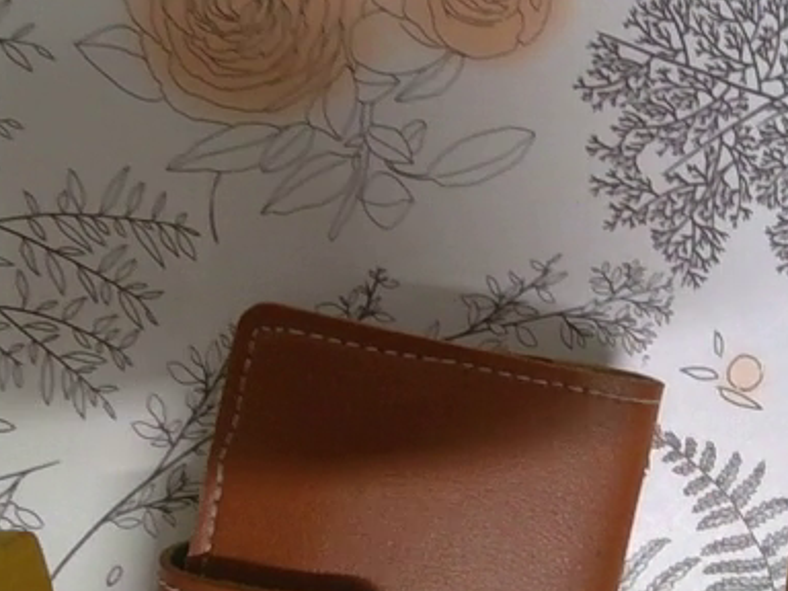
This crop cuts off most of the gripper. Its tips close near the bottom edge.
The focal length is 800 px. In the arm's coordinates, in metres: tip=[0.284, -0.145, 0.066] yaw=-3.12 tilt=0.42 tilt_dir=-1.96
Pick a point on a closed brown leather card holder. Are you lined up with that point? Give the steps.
Closed brown leather card holder: at (427, 475)
Going straight down, the gripper lands at: (379, 472)
Error right in the image ≈ 0.008 m
Error up in the image ≈ 0.000 m
Image right, in the arm's axes = (cos(yaw), sin(yaw)) = (cos(-3.12), sin(-3.12)) = (-1.000, -0.022)
Image up, in the arm's axes = (-sin(yaw), cos(yaw)) = (0.022, -1.000)
Move = error right * image right + error up * image up = 0.008 * (-1.000, -0.022) + 0.000 * (0.022, -1.000) = (-0.008, 0.000) m
Target = tip + move = (0.284, -0.145) + (-0.008, 0.000) = (0.276, -0.145) m
Distance to move = sqrt((-0.008)^2 + 0.000^2) = 0.008 m
Lined up (within 0.02 m)? 0.008 < 0.02, so yes
